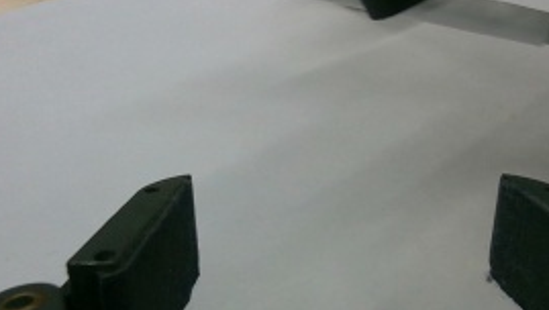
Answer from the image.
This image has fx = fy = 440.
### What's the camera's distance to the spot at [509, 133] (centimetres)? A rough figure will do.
22 cm

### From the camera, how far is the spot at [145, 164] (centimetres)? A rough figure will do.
22 cm

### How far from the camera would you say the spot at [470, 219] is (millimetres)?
185 mm

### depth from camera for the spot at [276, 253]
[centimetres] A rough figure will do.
18 cm

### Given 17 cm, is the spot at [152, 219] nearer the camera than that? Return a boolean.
True

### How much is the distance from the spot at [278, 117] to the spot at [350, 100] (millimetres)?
43 mm

